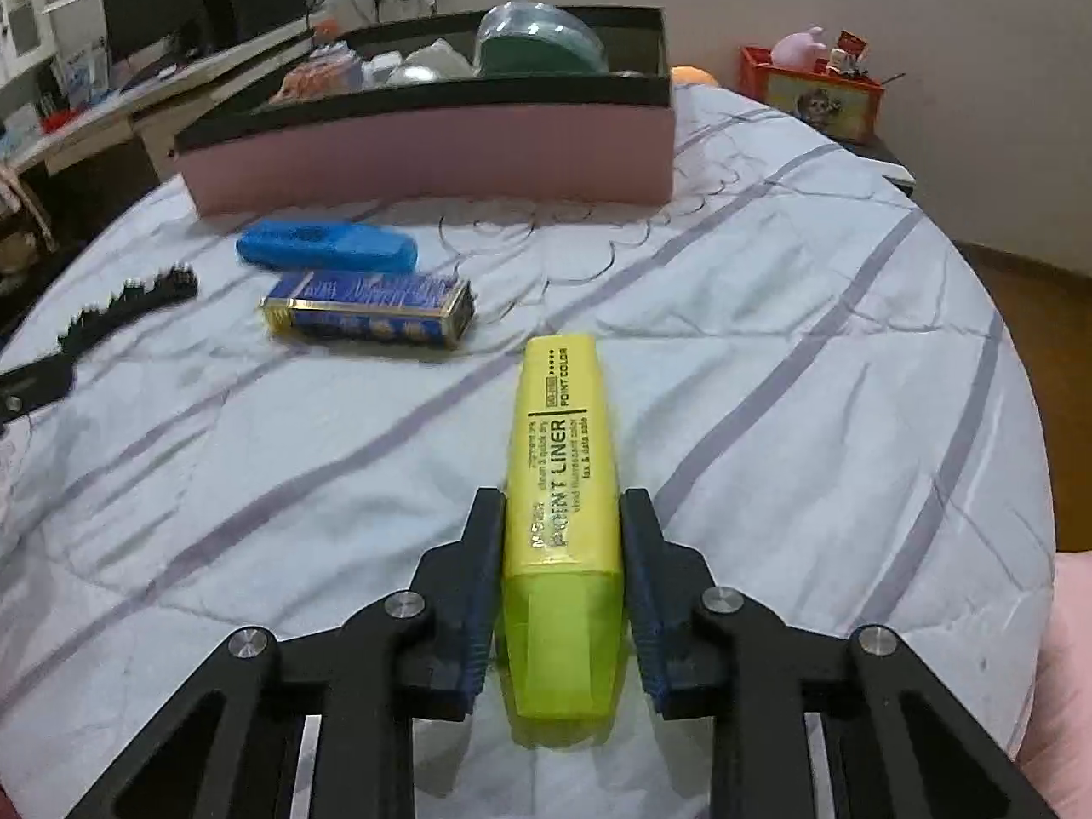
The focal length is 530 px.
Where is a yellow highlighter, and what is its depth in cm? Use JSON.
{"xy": [561, 557], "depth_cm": 9.7}
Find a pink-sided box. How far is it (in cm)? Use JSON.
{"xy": [542, 138], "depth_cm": 20.3}
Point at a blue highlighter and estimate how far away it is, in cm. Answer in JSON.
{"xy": [282, 245], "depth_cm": 19.7}
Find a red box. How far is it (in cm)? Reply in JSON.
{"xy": [840, 107], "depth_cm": 94.4}
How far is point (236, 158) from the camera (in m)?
0.226
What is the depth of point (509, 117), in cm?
19.8
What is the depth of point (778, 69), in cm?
92.0
